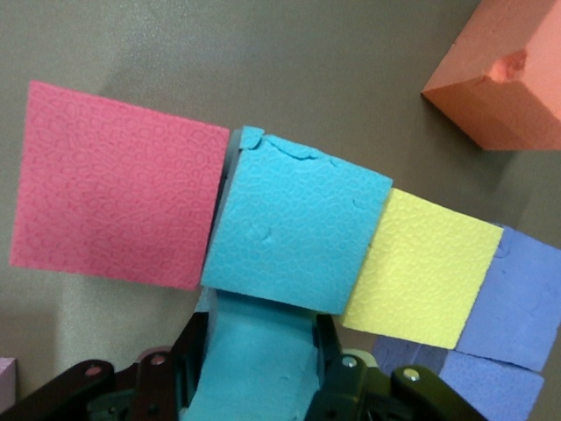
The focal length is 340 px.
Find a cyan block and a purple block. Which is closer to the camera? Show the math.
Cyan block: at (302, 210), depth ~ 12.4 cm
Purple block: at (514, 317), depth ~ 16.2 cm
Depths: 12.4 < 16.2
Closer: cyan block
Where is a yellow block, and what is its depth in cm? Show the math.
Location: (429, 254)
Edge pixels: (398, 337), (447, 208)
Size in pixels = sqrt((447 - 398)**2 + (337 - 208)**2) = 138 px
Physical size ~ 5.7 cm
Distance = focal length * physical size / size in pixels = 340 * 5.7 / 138 = 14.0 cm
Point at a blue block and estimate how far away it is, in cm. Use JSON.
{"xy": [259, 367], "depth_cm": 13.4}
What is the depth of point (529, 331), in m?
0.166
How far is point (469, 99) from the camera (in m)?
0.170
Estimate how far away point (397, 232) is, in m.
0.134
